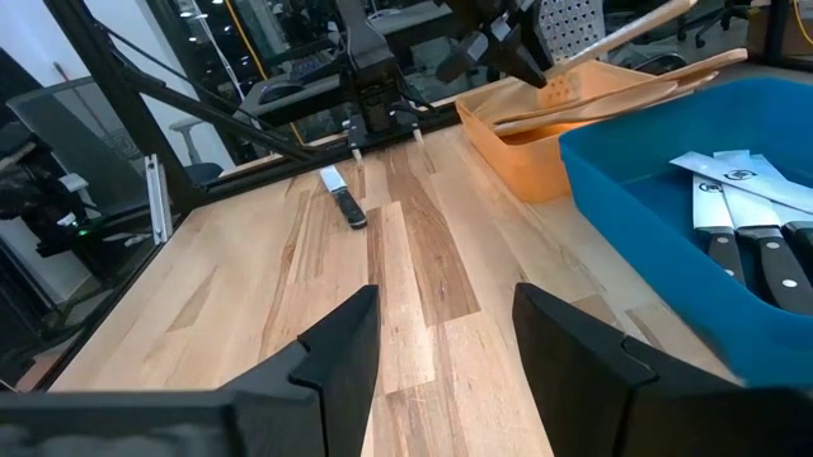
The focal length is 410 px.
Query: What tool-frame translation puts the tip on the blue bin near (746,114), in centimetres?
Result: 28.6 cm to the right, 2.2 cm up and 28.4 cm forward
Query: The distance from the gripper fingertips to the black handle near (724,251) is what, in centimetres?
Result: approximately 25.9 cm
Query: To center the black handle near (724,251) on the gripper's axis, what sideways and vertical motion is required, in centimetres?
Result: 19.8 cm to the right and 5.7 cm down
